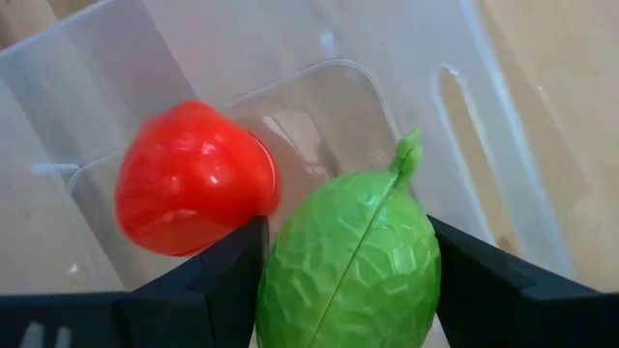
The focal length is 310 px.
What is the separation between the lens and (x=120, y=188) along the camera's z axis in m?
0.117

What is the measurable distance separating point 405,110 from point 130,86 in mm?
136

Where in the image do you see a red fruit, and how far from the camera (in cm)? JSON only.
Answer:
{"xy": [194, 179], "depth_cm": 10.8}

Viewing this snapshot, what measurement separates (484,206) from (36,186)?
8.99 inches

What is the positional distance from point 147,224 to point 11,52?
138 millimetres

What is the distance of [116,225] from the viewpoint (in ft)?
0.537

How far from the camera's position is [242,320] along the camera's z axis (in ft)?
0.257

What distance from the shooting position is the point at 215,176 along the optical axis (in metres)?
0.111

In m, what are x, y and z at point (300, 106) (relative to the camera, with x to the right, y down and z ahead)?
(-0.006, -0.033, 0.149)

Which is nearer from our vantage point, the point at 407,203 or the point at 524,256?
the point at 407,203

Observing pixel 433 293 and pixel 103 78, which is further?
pixel 103 78

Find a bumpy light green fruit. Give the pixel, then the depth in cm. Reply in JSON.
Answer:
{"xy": [348, 252], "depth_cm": 7.1}

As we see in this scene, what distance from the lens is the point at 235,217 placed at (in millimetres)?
116

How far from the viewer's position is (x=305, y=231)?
7.7cm

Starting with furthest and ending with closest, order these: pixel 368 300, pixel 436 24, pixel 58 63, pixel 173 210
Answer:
pixel 58 63 > pixel 436 24 > pixel 173 210 > pixel 368 300

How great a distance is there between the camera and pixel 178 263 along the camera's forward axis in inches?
6.39

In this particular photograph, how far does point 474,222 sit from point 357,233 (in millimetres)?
95

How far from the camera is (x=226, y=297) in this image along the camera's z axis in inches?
2.68

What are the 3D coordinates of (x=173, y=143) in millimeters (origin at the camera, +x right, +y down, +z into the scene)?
(-50, -12, 111)
